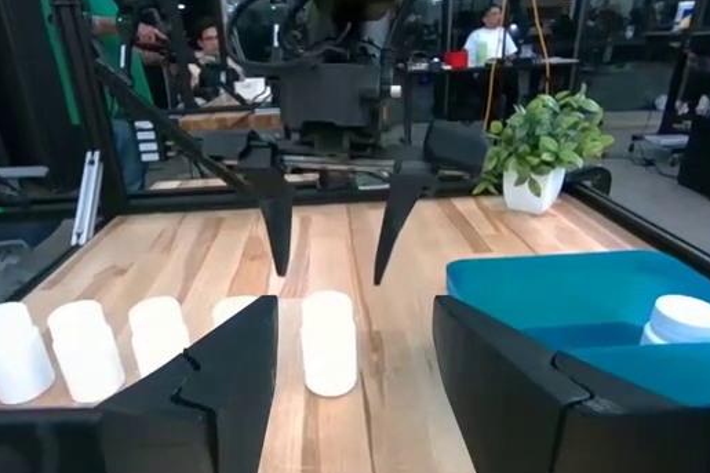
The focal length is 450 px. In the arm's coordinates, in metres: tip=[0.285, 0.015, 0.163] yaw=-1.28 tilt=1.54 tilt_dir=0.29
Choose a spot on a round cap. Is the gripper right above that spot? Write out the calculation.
Round cap: at (688, 320)
Where the gripper would land: below the image
Error right in the image ≈ 0.209 m
Error up in the image ≈ 0.146 m
Image right, in the arm's axes = (cos(yaw), sin(yaw)) = (cos(-1.28), sin(-1.28)) = (0.287, -0.958)
Image up, in the arm's axes = (-sin(yaw), cos(yaw)) = (0.958, 0.287)
Move = error right × image right + error up × image up = 0.209 × (0.287, -0.958) + 0.146 × (0.958, 0.287) = (0.200, -0.158) m
Goal = tip + move = (0.285, 0.015) + (0.200, -0.158) = (0.485, -0.143) m
Distance to move = √(0.200² + (-0.158)²) = 0.255 m
Lined up (within 0.02 m)? 0.255 ≥ 0.02, so no
